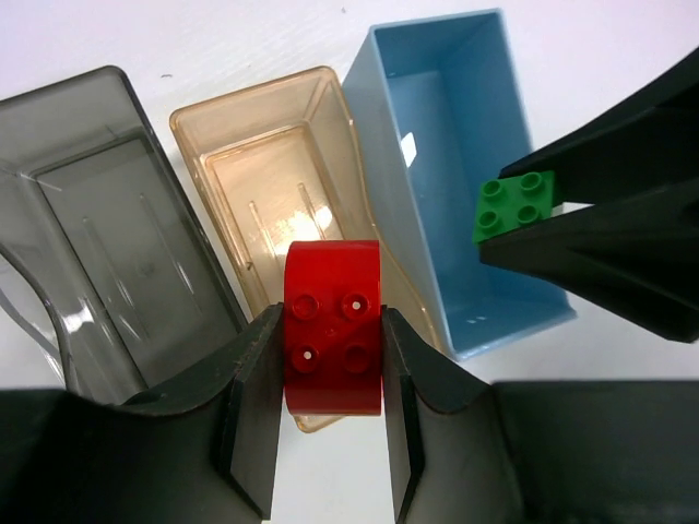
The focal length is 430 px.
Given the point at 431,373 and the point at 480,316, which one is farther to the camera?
the point at 480,316

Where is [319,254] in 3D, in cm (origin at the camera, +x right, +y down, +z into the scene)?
(-1.1, -0.2, 13.9)

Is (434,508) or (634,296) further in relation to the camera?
(634,296)

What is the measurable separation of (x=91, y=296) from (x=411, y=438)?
22.4 cm

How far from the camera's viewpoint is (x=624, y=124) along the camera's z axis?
14.7 centimetres

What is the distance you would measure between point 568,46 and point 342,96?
20.9cm

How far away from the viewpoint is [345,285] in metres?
0.137

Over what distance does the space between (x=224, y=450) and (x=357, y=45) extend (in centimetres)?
26.4

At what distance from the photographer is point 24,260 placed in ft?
0.734

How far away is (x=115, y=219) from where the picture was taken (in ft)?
0.776

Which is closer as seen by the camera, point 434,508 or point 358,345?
point 434,508

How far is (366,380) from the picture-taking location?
0.137 meters

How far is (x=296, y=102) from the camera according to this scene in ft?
0.737

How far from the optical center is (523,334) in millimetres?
217

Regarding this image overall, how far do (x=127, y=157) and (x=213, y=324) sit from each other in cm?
10.6

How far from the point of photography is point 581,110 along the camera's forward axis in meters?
0.314

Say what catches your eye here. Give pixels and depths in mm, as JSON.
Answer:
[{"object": "dark grey bin", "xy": [99, 241], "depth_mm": 234}, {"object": "red round-topped lego", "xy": [333, 340], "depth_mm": 135}, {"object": "tan-peach bin", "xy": [268, 201], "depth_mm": 258}]

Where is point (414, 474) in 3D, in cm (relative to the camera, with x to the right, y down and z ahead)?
(1.0, 3.4, 6.8)
